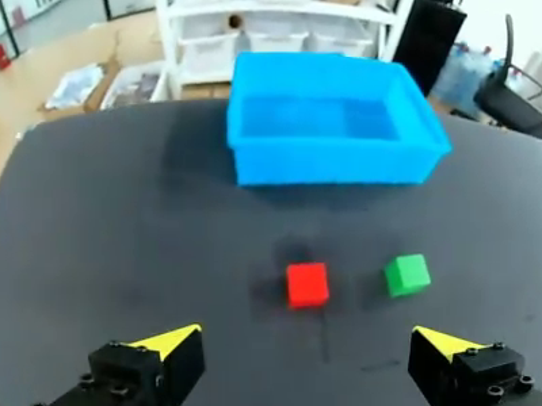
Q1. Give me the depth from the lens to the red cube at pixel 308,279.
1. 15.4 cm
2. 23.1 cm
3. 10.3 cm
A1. 2

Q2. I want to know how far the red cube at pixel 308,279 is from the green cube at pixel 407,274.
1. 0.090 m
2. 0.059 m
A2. 1

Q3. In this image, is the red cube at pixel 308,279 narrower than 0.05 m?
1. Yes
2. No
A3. 1

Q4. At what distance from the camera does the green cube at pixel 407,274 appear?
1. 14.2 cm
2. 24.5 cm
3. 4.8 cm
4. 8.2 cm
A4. 2

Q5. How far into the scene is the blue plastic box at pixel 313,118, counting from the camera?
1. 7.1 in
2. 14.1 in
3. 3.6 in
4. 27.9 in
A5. 2

